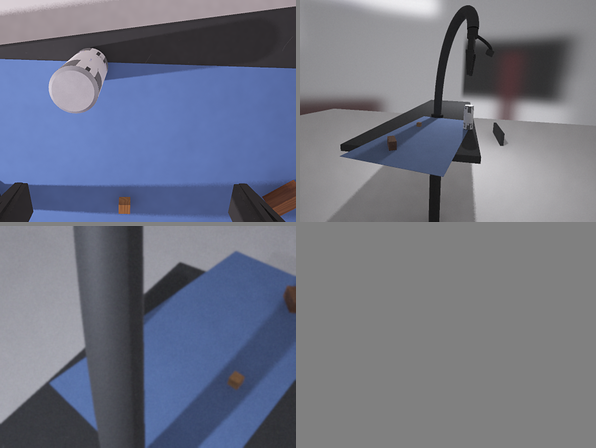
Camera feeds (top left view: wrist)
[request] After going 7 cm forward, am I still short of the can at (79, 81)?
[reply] Yes.
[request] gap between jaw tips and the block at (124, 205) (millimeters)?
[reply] Around 373 mm.
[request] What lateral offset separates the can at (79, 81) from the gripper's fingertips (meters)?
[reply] Left: 0.054 m.
